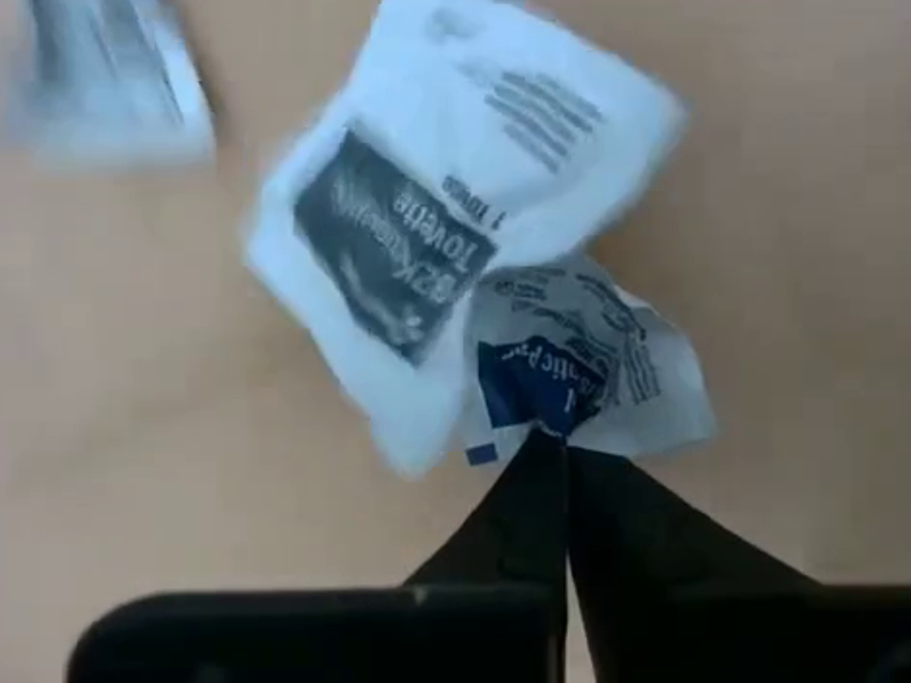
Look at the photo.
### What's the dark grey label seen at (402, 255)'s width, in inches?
approx. 1.1 inches

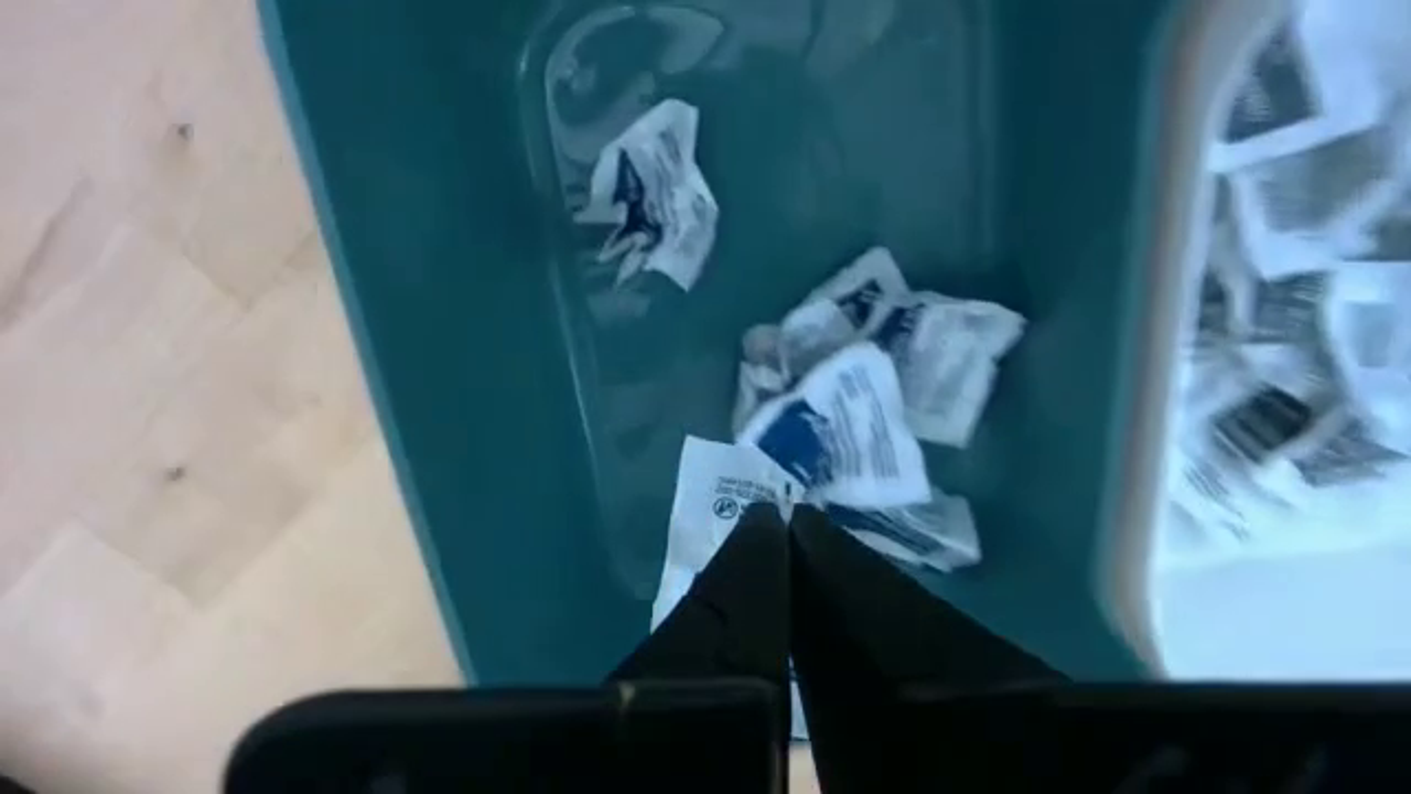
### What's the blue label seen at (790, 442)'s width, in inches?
approx. 0.8 inches

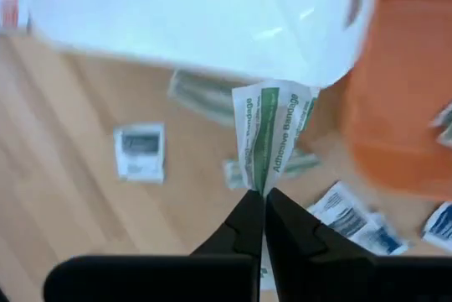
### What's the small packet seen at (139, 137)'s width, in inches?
approx. 1.9 inches

